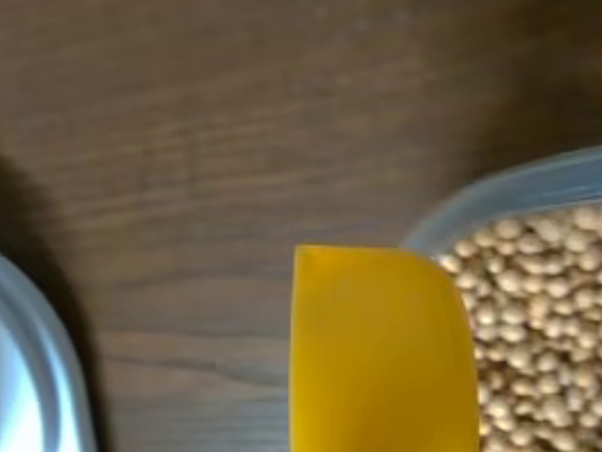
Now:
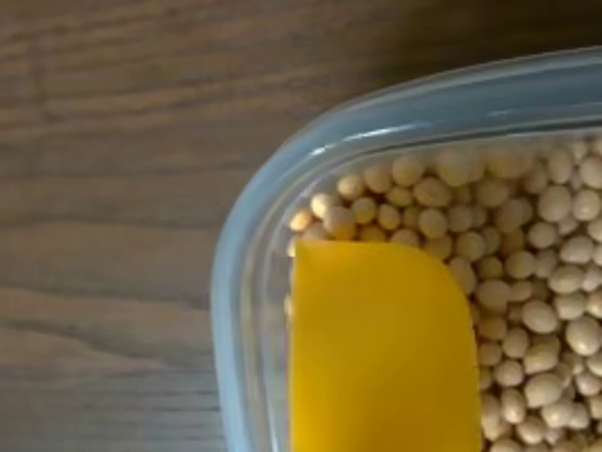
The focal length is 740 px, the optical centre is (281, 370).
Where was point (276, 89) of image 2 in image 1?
[389, 167]
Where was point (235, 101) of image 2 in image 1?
[356, 177]
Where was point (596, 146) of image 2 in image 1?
out of view
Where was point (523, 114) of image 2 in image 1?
out of view
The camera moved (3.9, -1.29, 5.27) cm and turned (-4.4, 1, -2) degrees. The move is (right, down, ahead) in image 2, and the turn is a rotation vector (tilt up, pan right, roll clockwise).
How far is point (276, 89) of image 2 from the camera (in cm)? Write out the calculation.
Match in image 1: (389, 167)
Lens distortion: small
With the camera's turn undone = (389, 167) rotated by (4.4, -1, 2) degrees = (386, 109)
Disparity in x = 386 - 276 = 110 px
Pixels from centre = 386 - 281 = 105 px
Depth = (focal length * move right - pixels from centre * move ahead) / disparity = (740 * 3.9 - 105 * 5.27) / 110 = (2886 - 553.35) / 110 = 2332.65 / 110 = 21.2 cm
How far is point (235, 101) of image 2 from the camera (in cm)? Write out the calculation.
Match in image 1: (356, 177)
Lens distortion: small
With the camera's turn undone = (356, 177) rotated by (4.4, -1, 2) degrees = (352, 118)
Disparity in x = 352 - 235 = 117 px
Pixels from centre = 352 - 281 = 71 px
Depth = (focal length * move right - pixels from centre * move ahead) / disparity = (740 * 3.9 - 71 * 5.27) / 117 = (2886 - 374.17) / 117 = 2511.83 / 117 = 21.5 cm
